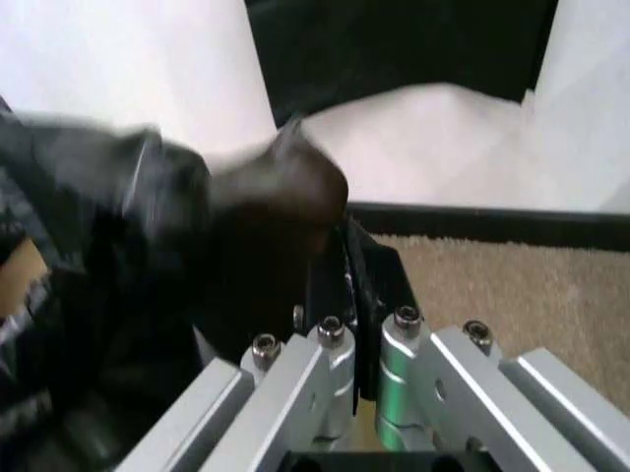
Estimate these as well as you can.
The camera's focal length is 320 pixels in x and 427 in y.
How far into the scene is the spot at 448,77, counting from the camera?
37.4 cm.
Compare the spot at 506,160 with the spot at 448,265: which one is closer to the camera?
The spot at 506,160.
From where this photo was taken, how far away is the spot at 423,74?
38.0 cm.
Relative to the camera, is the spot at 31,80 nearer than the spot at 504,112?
No.
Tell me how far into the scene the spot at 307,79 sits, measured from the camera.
38.1 cm.
